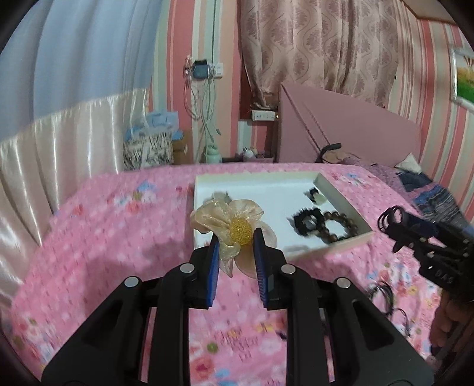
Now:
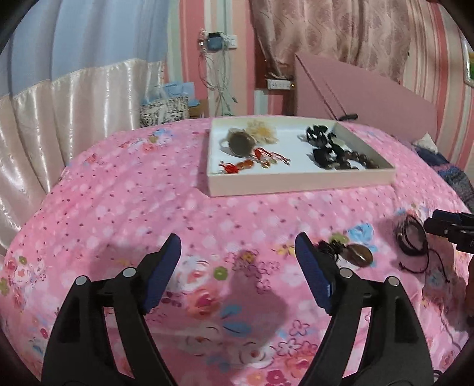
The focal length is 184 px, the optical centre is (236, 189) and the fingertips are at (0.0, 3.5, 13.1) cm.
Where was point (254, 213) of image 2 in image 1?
[238, 293]
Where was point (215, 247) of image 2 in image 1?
[206, 326]
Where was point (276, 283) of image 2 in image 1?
[255, 354]
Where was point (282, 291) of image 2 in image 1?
[260, 359]
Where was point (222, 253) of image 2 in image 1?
[212, 331]
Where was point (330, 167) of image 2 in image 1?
[309, 235]
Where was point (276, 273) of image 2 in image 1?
[255, 346]
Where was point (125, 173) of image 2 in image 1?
[114, 238]
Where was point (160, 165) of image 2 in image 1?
[146, 233]
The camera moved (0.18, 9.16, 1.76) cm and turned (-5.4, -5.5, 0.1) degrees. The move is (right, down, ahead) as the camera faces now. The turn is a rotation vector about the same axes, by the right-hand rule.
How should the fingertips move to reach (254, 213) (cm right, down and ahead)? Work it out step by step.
In image 1: (238, 293)
Lens distortion: too large to triangulate
Estimated depth ~ 21.4 cm
Right of the camera = (x - centre x) * depth / focal length = (254 - 236) * 21.4 / 184 = 2.1 cm
Down from the camera = (y - centre y) * depth / focal length = (213 - 189) * 21.4 / 184 = 2.8 cm
Offset = (right, down, depth) - fingertips = (2.1, 2.8, 21.4) - (0.0, 3.5, 13.1) = (2.1, -0.7, 8.3) cm
Would the fingertips close on that exact spot? no
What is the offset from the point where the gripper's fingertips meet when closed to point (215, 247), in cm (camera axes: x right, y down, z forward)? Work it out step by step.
In image 1: (206, 326)
Lens distortion: too large to triangulate
Estimated depth ~ 17.5 cm
Right of the camera ~ -2.2 cm
Down from the camera ~ 5.8 cm
Offset = (right, down, depth) - fingertips = (-2.2, 5.8, 17.5) - (0.0, 3.5, 13.1) = (-2.2, 2.3, 4.4) cm
Would the fingertips close on that exact spot? no
